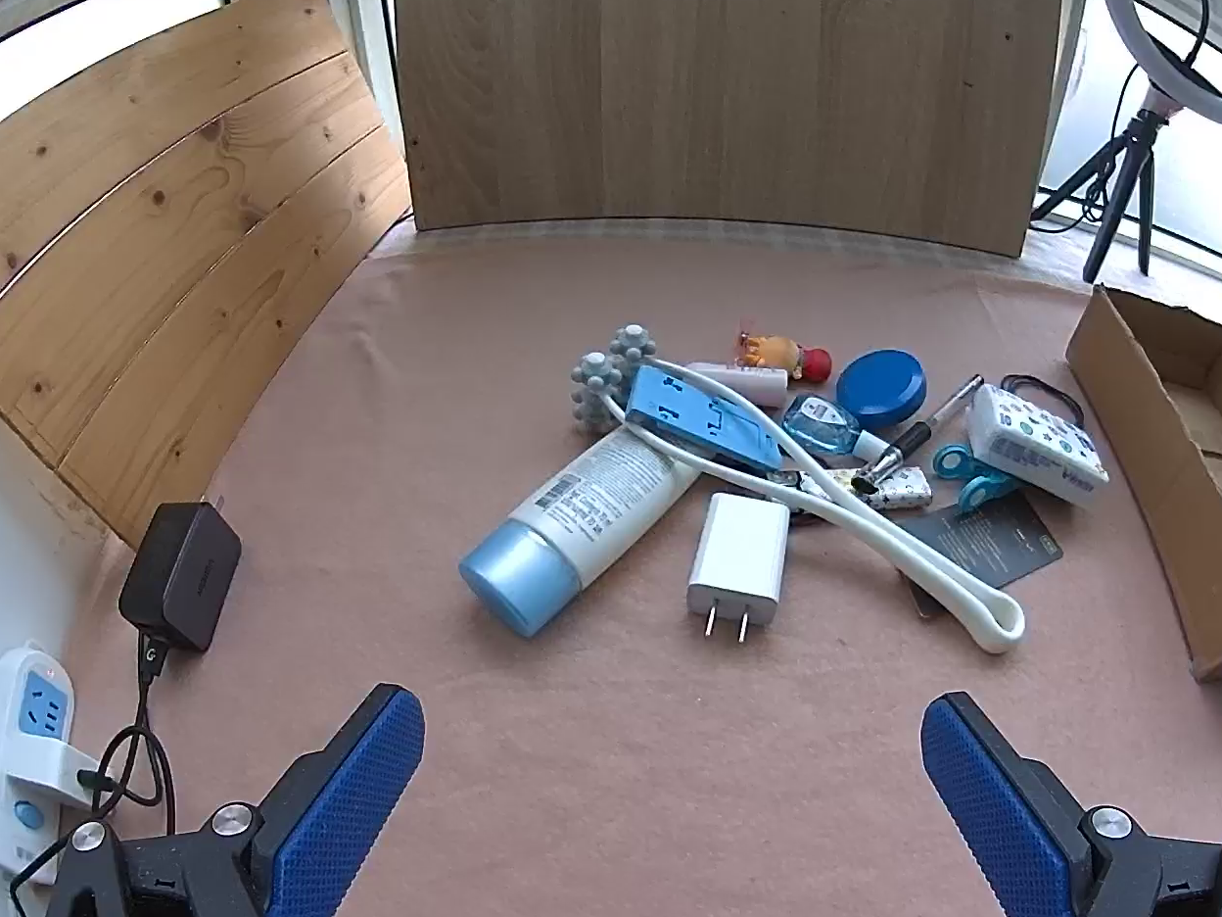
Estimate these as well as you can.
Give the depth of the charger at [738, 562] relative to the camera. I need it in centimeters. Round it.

23

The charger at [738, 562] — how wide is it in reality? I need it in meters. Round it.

0.03

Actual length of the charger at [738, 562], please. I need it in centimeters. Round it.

5

